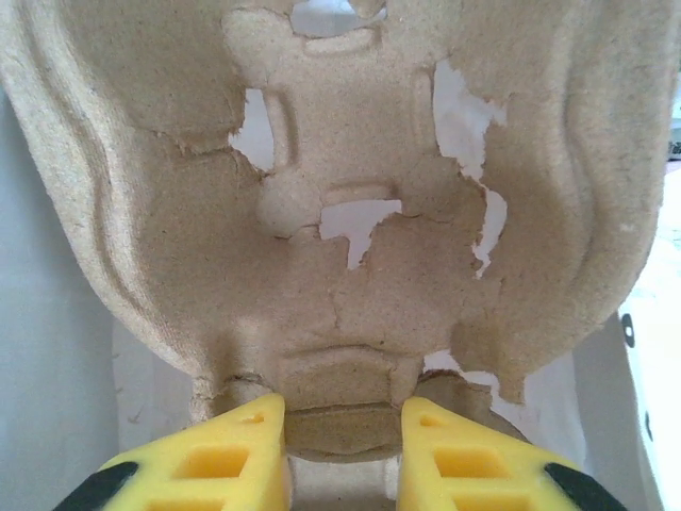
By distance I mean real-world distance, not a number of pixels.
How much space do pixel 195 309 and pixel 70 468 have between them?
29.5 cm

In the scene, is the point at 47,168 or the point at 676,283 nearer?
the point at 47,168

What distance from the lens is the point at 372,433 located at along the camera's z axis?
9.9cm

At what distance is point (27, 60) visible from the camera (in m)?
0.067

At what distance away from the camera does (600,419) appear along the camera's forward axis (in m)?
0.325

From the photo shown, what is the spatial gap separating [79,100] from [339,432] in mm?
86

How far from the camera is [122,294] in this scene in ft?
0.268

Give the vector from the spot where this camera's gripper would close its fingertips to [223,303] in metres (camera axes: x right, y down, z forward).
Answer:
(-0.028, -0.026, 0.004)

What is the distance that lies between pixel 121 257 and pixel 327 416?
0.186 feet

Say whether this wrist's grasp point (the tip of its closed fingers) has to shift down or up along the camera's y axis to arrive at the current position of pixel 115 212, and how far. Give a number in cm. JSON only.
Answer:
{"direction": "up", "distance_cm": 4.5}

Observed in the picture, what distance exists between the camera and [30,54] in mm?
67

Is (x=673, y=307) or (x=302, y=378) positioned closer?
(x=302, y=378)

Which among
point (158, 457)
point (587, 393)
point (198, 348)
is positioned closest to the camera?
point (158, 457)

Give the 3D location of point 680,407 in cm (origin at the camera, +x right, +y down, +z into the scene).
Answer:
(26.8, 11.7, 32.7)

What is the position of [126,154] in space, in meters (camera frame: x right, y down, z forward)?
(-0.040, -0.019, 0.077)

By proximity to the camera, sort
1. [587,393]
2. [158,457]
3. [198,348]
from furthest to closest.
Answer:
1. [587,393]
2. [198,348]
3. [158,457]

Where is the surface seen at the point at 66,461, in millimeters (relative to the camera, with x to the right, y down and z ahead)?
(-196, 145, 297)

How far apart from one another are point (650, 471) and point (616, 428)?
0.132 ft

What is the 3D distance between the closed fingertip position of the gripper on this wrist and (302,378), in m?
0.013

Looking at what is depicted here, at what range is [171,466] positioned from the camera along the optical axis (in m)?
0.064

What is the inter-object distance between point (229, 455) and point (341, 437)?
35mm

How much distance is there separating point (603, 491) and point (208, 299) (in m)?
0.079

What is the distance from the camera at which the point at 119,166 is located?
3.01 inches

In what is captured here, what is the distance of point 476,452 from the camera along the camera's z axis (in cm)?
7.0

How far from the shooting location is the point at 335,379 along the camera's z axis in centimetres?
9.6

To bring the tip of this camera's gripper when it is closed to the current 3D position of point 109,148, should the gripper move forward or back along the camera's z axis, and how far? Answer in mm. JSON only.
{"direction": "back", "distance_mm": 18}
